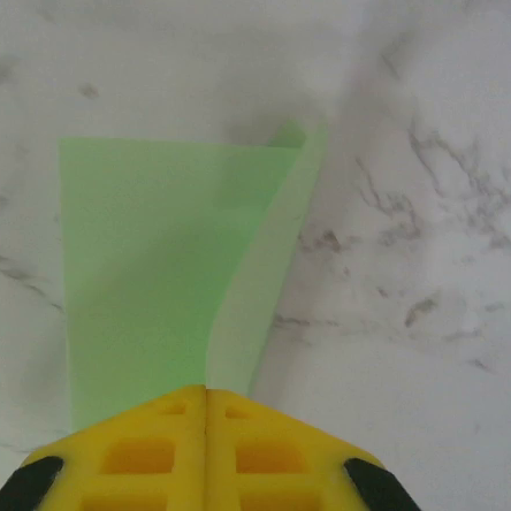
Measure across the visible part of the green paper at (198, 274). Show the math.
Actual size ≈ 6.4 cm
Endpoints: (66, 280), (285, 271)
Size in pixels = sqrt((285 - 66)^2 + (280 - 271)^2) = 219 px
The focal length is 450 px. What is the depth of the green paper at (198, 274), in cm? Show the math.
Distance = focal length * actual size / size in pixels = 450 * 6.4 / 219 = 13.2 cm
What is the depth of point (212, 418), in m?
0.077
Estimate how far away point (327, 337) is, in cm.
14.4
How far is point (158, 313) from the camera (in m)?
0.128
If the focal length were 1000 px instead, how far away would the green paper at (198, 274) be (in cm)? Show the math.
Distance = focal length * actual size / size in pixels = 1000 * 6.4 / 219 = 29.2 cm
